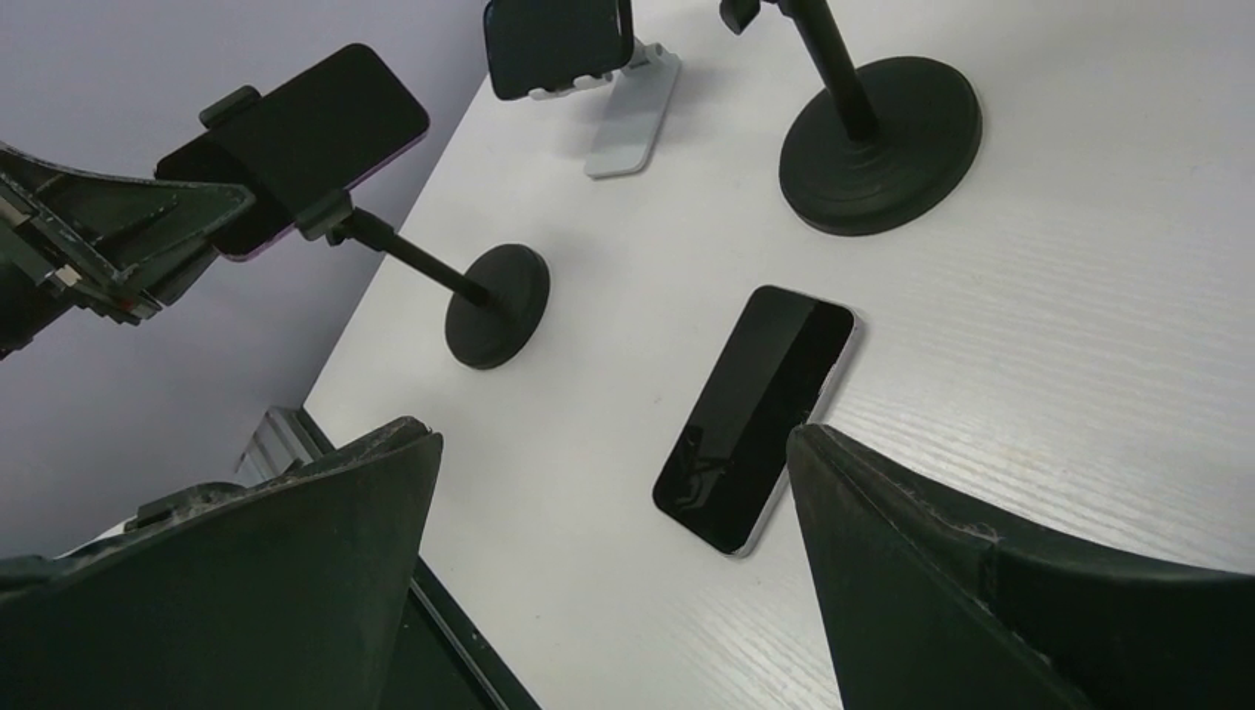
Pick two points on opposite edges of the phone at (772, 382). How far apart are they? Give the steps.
Actual span: about 14.3 cm
Opposite edges: (695, 534), (815, 299)
Apparent span = sqrt((815 - 695)^2 + (534 - 299)^2) = 264 px
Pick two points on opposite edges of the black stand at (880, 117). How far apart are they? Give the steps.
Actual span: about 10.5 cm
Opposite edges: (796, 118), (979, 116)
Apparent span = sqrt((979 - 796)^2 + (118 - 116)^2) = 183 px
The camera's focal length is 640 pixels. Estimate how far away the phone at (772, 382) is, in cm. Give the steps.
Depth = focal length * actual span / apparent span = 640 * 14.3 / 264 = 34.7 cm
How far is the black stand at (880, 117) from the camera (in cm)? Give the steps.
Depth = focal length * actual span / apparent span = 640 * 10.5 / 183 = 36.7 cm
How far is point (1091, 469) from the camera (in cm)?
25.4
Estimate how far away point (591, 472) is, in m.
0.418
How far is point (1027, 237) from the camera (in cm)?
30.2
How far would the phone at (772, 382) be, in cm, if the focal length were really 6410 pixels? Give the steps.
Depth = focal length * actual span / apparent span = 6410 * 14.3 / 264 = 347.2 cm
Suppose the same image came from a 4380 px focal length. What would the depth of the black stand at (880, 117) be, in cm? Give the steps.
Depth = focal length * actual span / apparent span = 4380 * 10.5 / 183 = 251.3 cm
